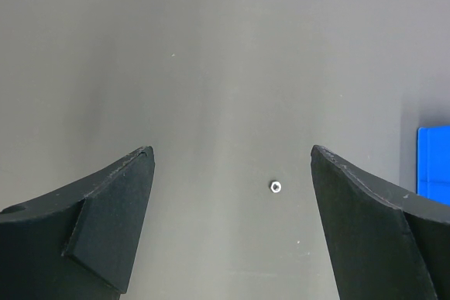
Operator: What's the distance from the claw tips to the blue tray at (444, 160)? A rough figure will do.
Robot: roughly 42 centimetres
